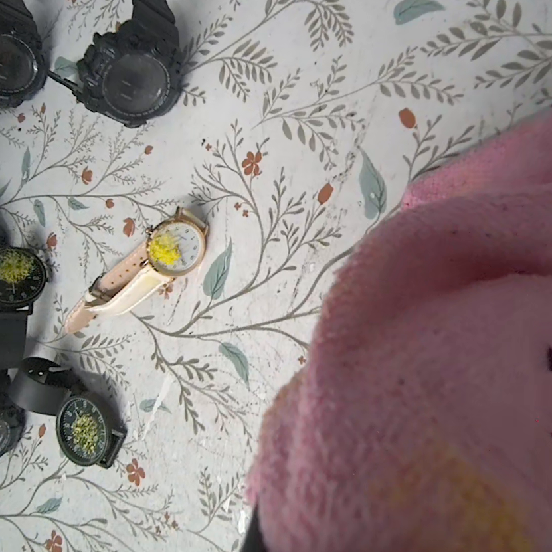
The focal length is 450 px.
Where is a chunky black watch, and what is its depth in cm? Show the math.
Pixel: (44, 391)
Opposite edges: (15, 374), (119, 451)
Size in the image = sqrt((119 - 15)**2 + (451 - 374)**2) = 129 px
Actual size ~ 7.7 cm
Distance from the camera = focal length * actual size / size in the image = 450 * 7.7 / 129 = 26.9 cm
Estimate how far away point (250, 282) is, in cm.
23.8
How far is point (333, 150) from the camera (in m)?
0.222
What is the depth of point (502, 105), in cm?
18.7
